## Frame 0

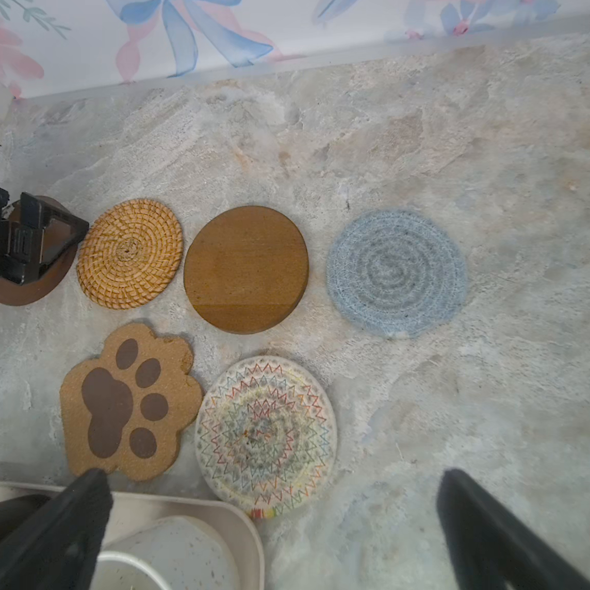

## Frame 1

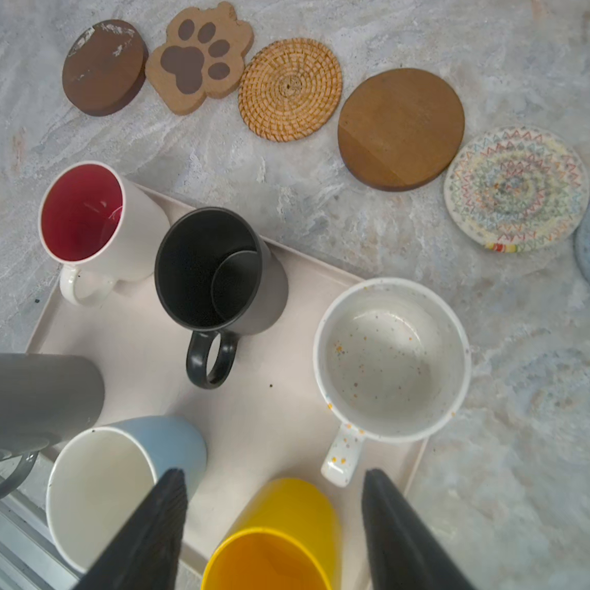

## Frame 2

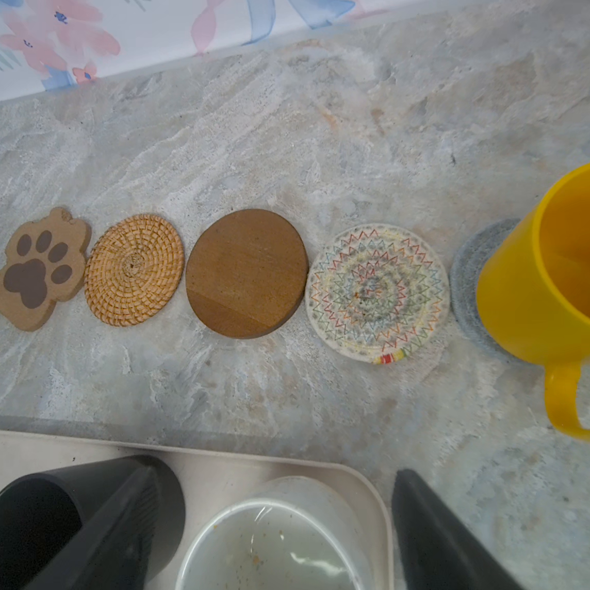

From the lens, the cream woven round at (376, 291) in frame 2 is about 10.5 inches away.
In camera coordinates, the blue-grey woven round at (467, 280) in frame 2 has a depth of 9.9 inches.
